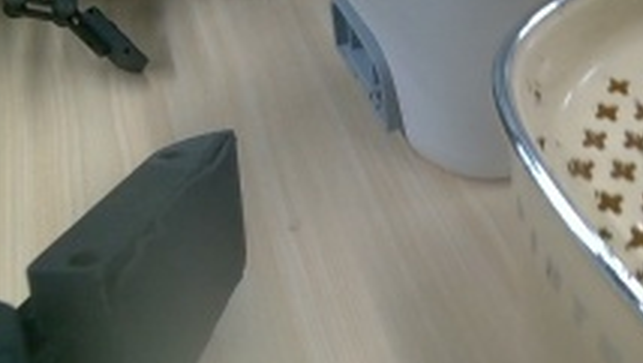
depth at point (x=319, y=361): 26.4 centimetres
camera-to-point (x=172, y=250) distance: 8.1 centimetres
the cream perforated basket at (x=578, y=67) vs point (x=319, y=190) nearer camera: The cream perforated basket at (x=578, y=67)
point (x=431, y=241) to the cream perforated basket at (x=578, y=67) dist: 12.2 centimetres
distance camera to point (x=401, y=259): 28.2 centimetres
point (x=28, y=220) camera distance: 33.5 centimetres
point (x=431, y=241) depth estimate: 28.4 centimetres
dist point (x=401, y=259) to point (x=28, y=220): 17.8 centimetres
